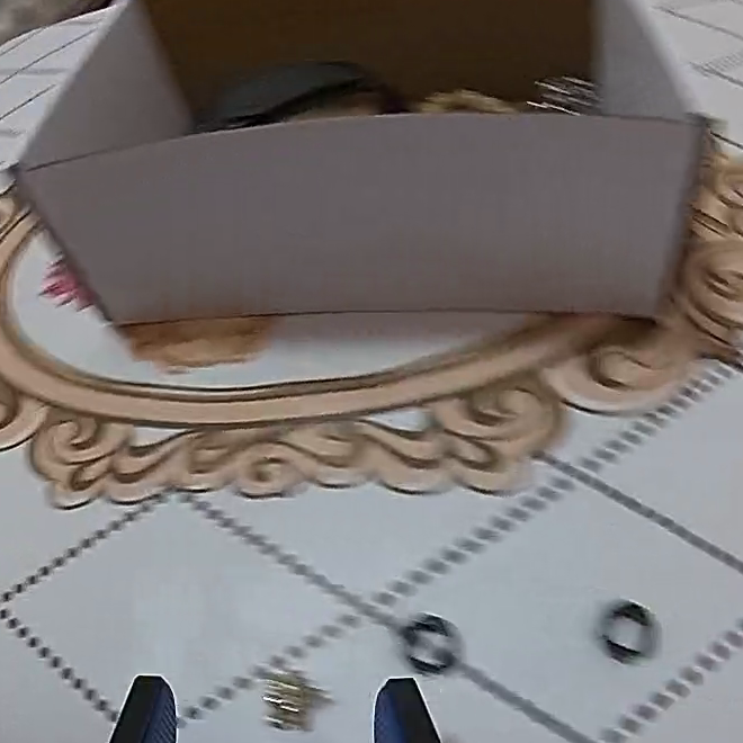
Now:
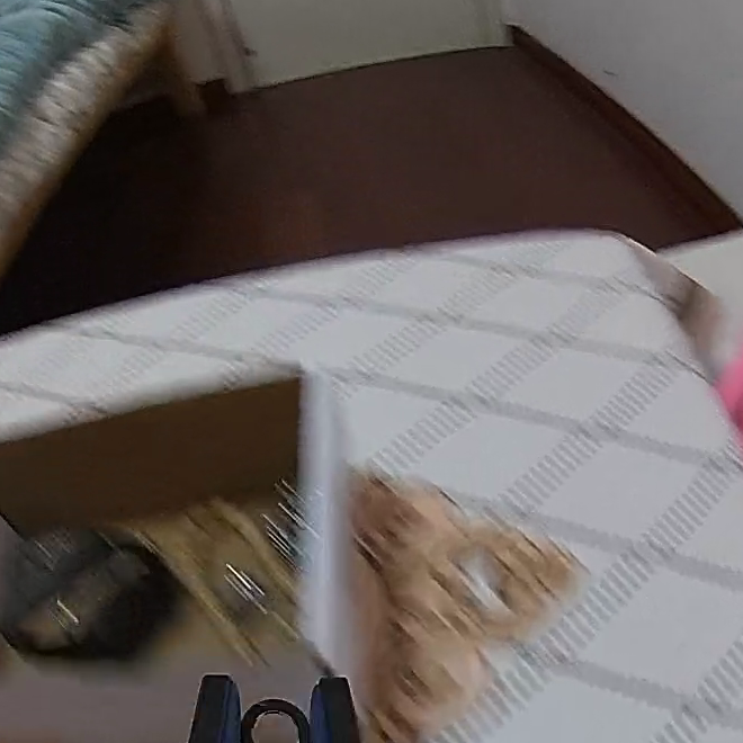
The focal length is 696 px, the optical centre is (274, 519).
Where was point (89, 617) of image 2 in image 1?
hidden
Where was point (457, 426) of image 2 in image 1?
[702, 85]
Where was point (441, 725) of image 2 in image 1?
out of view
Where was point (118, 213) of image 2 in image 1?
out of view
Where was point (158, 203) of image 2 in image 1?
out of view
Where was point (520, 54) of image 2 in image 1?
out of view
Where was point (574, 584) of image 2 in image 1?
out of view
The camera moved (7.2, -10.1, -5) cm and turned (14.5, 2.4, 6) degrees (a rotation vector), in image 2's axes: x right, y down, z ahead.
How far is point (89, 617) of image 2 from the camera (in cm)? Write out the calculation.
In image 1: hidden, so can't triangulate
Depth by eye: about 25.9 cm
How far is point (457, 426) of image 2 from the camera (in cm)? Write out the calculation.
In image 1: (702, 85)
Lens distortion: too large to triangulate
Depth by eye: about 31.1 cm
